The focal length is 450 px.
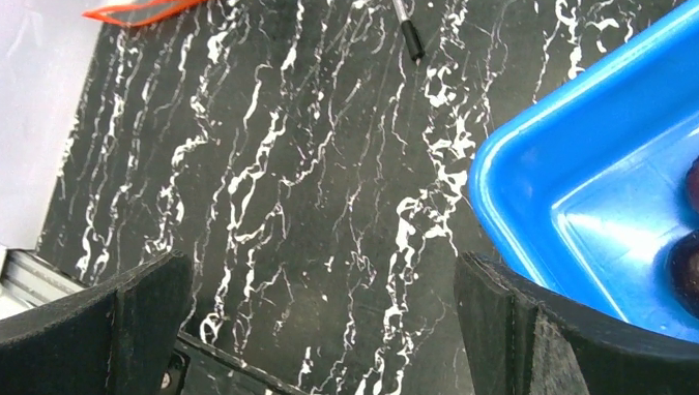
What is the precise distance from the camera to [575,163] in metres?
0.341

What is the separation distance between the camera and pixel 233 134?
543mm

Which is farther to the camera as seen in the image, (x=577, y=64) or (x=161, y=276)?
(x=577, y=64)

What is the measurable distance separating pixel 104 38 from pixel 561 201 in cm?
69.0

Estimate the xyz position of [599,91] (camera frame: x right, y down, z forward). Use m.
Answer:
(0.147, -0.062, 0.265)

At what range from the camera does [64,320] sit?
83 millimetres

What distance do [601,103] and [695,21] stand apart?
6.0 cm

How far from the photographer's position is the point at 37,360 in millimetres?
72

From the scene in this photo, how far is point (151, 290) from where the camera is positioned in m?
0.118

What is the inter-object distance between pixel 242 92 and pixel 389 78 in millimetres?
191

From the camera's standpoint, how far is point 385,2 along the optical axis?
18.91 inches

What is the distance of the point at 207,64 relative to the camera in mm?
583

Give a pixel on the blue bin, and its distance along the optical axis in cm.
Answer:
[570, 193], 36.5 cm

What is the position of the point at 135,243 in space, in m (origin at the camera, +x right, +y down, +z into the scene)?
(-0.283, 0.061, 0.587)

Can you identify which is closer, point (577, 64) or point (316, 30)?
point (577, 64)

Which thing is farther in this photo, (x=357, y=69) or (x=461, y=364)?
(x=357, y=69)

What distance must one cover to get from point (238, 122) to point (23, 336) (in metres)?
0.489

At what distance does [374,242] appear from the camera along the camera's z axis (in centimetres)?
43.9
